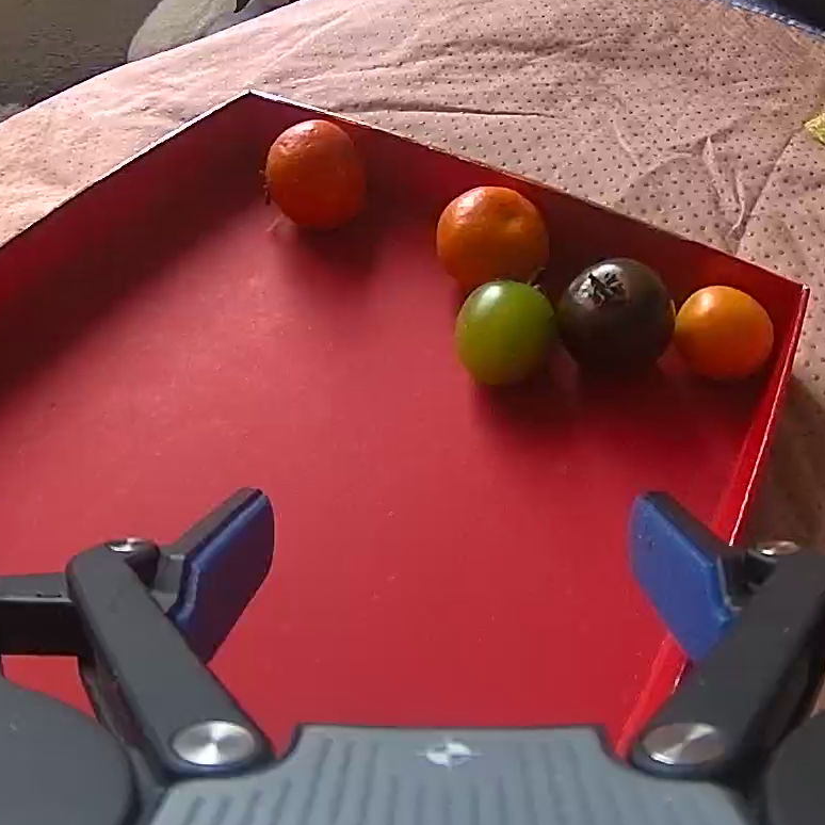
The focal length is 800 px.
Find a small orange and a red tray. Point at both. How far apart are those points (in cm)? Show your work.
Small orange: pixel (490, 236), depth ~ 26.2 cm
Red tray: pixel (159, 351), depth ~ 25.5 cm
Gap in the image plane ~ 11.7 cm
Depth gap = 26.2 - 25.5 = 0.7 cm
Straight-line distance = sqrt(gap in the image plane**2 + depth gap**2) = sqrt(11.7**2 + 0.7**2) = 11.7 cm
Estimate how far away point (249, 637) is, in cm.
18.5
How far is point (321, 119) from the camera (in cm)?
31.1
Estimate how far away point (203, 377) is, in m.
0.25
